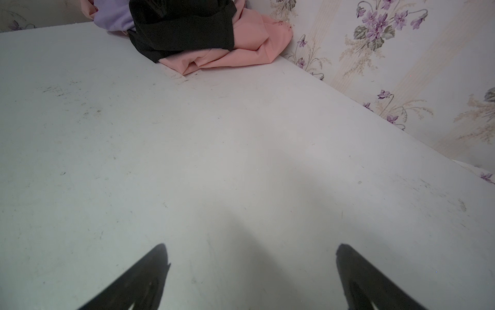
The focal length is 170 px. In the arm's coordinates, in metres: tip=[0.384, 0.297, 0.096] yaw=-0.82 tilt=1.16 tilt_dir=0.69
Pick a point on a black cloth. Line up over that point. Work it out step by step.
Black cloth: pixel (178, 26)
Where the gripper would land: (235, 275)
Offset right in the picture ≈ -0.117 m
Offset up in the picture ≈ 0.313 m
Picture right, in the arm's axes = (cos(yaw), sin(yaw)) = (cos(-0.82), sin(-0.82)) = (0.682, -0.731)
Picture up, in the arm's axes = (-sin(yaw), cos(yaw)) = (0.731, 0.682)
Move = offset right · picture right + offset up · picture up = -0.117 · (0.682, -0.731) + 0.313 · (0.731, 0.682) = (0.149, 0.299) m
Goal = tip + move = (0.384, 0.297) + (0.149, 0.299) = (0.533, 0.596) m
Distance to move = √(0.149² + 0.299²) = 0.334 m
Lined up before the move (within 0.02 m)? 0.334 ≥ 0.02, so no
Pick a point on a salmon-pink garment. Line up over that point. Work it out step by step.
Salmon-pink garment: pixel (262, 35)
Where the gripper would land: (235, 275)
Offset right in the picture ≈ 0.032 m
Offset up in the picture ≈ 0.401 m
Picture right, in the arm's axes = (cos(yaw), sin(yaw)) = (cos(-0.82), sin(-0.82)) = (0.682, -0.731)
Picture up, in the arm's axes = (-sin(yaw), cos(yaw)) = (0.731, 0.682)
Move = offset right · picture right + offset up · picture up = 0.032 · (0.682, -0.731) + 0.401 · (0.731, 0.682) = (0.315, 0.250) m
Goal = tip + move = (0.384, 0.297) + (0.315, 0.250) = (0.699, 0.547) m
Distance to move = √(0.315² + 0.250²) = 0.402 m
Lined up before the move (within 0.02 m)? 0.402 ≥ 0.02, so no
